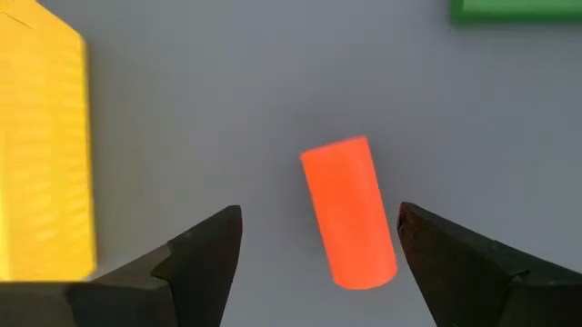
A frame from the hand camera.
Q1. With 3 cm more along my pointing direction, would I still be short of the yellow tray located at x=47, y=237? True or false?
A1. False.

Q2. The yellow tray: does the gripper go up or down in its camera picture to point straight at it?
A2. down

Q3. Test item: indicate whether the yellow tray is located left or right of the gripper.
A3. left

